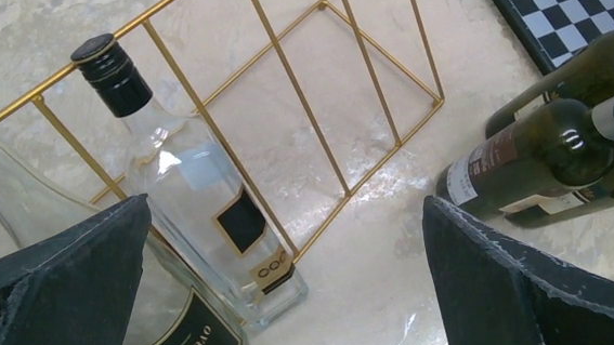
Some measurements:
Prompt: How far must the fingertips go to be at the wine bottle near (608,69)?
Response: Roughly 37.1 centimeters.

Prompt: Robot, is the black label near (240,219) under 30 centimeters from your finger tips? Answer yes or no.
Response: Yes.

